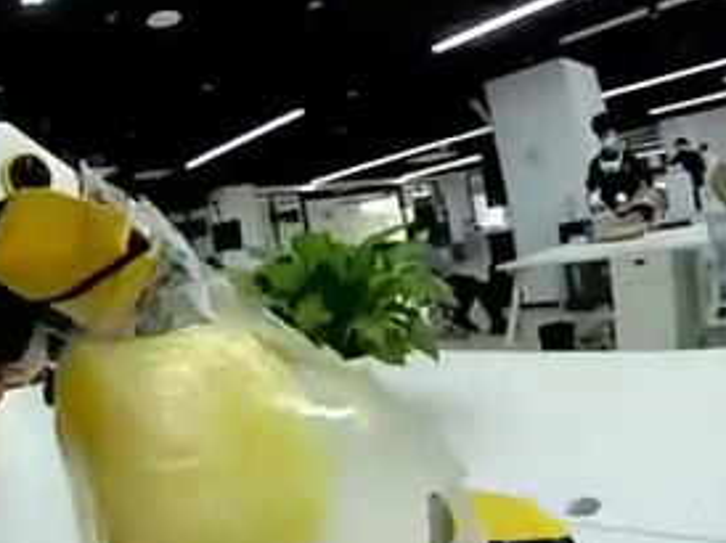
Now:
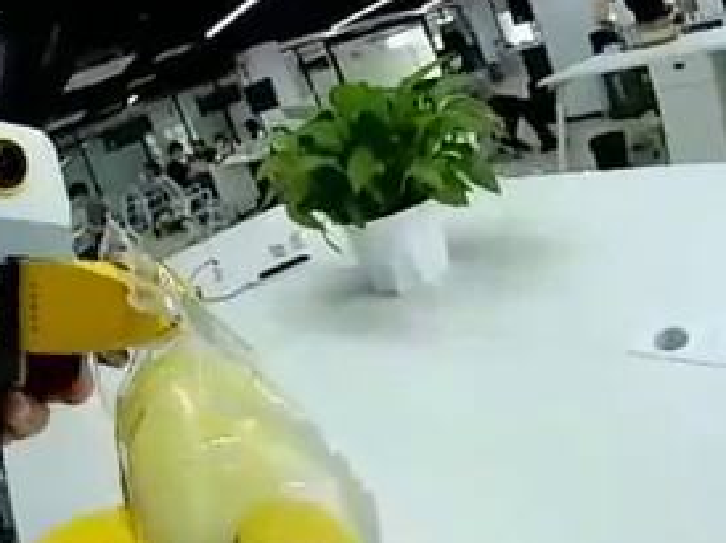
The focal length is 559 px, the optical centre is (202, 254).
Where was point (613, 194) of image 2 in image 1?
[553, 371]
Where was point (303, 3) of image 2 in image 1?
[286, 155]
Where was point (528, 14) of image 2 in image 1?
[502, 199]
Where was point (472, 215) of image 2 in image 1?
[408, 377]
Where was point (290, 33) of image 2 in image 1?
[268, 180]
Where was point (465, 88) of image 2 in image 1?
[424, 259]
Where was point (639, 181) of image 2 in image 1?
[581, 362]
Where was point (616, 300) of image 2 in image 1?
[536, 467]
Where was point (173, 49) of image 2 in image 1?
[153, 171]
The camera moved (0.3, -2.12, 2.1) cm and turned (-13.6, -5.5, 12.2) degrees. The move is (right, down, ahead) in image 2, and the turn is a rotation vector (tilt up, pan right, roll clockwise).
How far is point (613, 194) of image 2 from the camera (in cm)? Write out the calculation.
Same point in image 1: (553, 371)
Lens distortion: too large to triangulate
Depth by eye ≈ 77.3 cm
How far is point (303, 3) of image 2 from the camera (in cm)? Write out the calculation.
Same point in image 1: (286, 155)
Lens distortion: too large to triangulate
Depth by eye ≈ 532.3 cm
